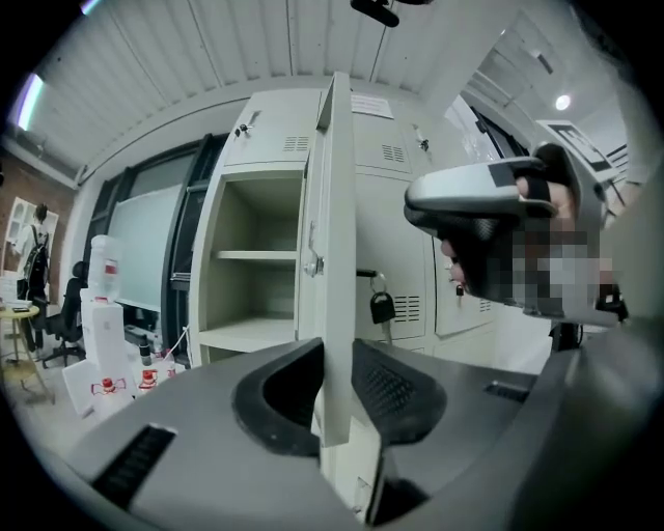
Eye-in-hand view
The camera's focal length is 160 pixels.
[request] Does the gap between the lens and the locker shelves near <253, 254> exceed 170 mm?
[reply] Yes
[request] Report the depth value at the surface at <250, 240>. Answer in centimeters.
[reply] 61.1
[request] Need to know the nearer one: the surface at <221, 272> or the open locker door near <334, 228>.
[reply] open locker door near <334, 228>
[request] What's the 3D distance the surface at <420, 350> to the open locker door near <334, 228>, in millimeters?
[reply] 392
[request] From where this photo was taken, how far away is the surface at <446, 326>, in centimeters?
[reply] 33.6
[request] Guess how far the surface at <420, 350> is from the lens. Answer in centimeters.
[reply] 33.2
